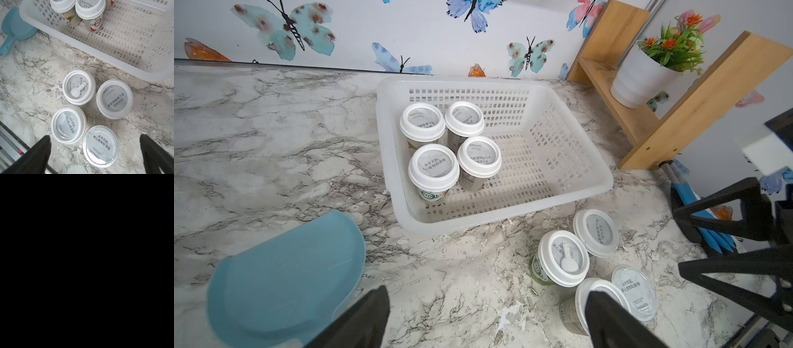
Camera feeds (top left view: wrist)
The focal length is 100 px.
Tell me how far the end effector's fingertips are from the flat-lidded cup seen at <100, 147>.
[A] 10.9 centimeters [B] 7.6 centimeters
A

